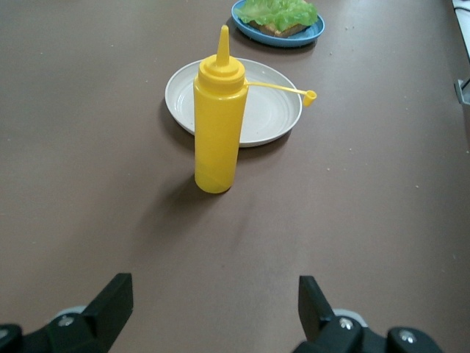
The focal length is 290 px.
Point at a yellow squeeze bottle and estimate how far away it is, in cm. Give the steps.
Position in the image: (221, 87)
Edge pixels: (194, 109), (244, 109)
Size in pixels = 244 − 194 = 50 px
Real size ≈ 4.2 cm
Depth = focal length × real size ÷ size in pixels = 290 × 4.2 ÷ 50 = 24.4 cm
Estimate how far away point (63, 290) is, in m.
0.249
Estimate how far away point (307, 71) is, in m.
0.520
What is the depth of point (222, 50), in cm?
21.7
